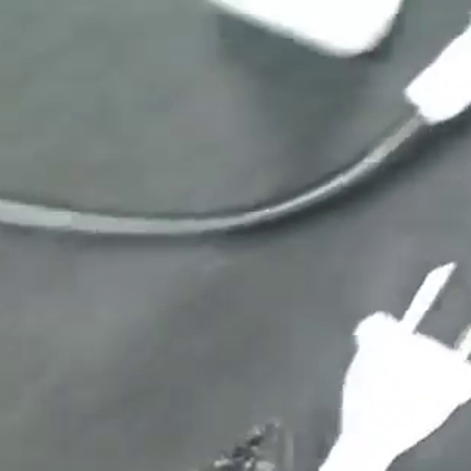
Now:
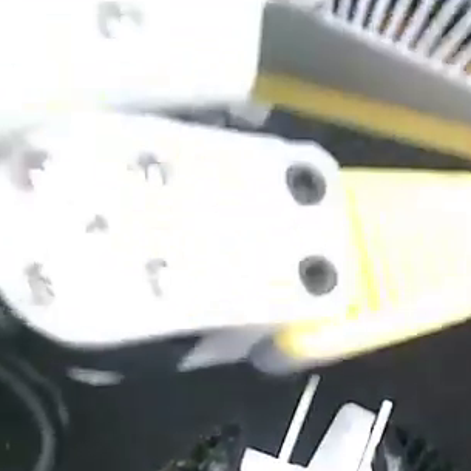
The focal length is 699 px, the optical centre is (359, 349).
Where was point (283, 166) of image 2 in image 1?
moved
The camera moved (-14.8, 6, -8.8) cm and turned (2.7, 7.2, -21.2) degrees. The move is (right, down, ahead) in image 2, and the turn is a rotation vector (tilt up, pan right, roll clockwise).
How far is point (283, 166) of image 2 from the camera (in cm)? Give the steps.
In image 1: it moved, so can't triangulate
Depth ≈ 7.5 cm
